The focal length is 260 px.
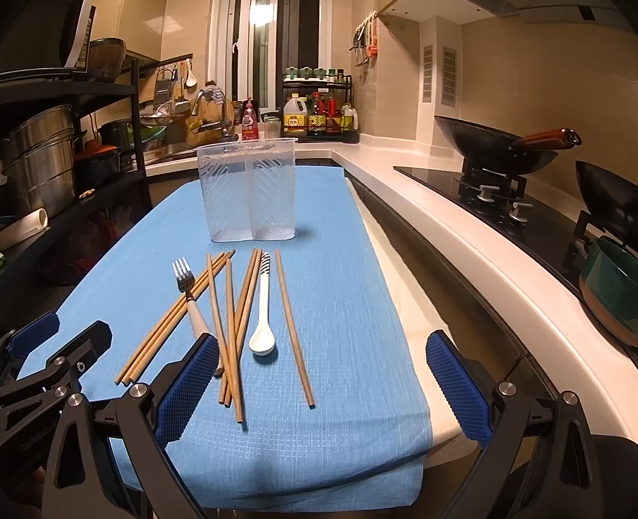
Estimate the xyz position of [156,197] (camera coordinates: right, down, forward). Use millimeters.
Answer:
(-713, -274, 963)

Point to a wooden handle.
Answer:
[546, 139]

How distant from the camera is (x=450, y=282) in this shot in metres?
0.318

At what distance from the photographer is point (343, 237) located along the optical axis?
1.353ft

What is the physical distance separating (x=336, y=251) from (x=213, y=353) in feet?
0.927

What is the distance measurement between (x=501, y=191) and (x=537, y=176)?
266mm

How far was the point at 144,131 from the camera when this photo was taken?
104.9 centimetres

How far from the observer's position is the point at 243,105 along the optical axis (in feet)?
4.252

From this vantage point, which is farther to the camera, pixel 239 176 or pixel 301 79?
pixel 301 79

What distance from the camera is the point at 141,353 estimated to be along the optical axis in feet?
0.637

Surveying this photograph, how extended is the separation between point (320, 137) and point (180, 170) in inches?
30.27

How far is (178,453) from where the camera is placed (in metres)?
0.125

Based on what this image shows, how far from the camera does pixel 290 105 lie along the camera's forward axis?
1233mm

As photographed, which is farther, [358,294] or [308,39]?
[308,39]

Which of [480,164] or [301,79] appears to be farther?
[301,79]

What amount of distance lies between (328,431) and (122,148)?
126.7 cm

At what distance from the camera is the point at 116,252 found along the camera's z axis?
373mm

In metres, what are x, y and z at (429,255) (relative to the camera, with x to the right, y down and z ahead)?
(0.177, -0.008, 0.389)
